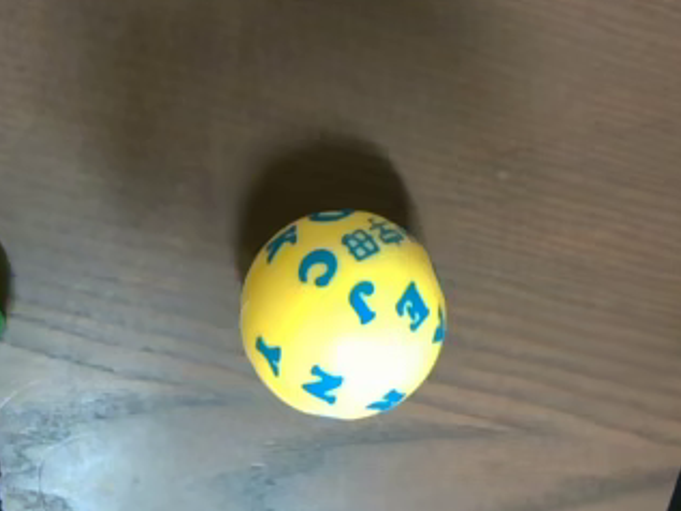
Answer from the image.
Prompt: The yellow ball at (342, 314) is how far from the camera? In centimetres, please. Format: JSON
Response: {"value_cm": 19.5}

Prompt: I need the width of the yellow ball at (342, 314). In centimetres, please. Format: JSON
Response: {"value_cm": 6.1}

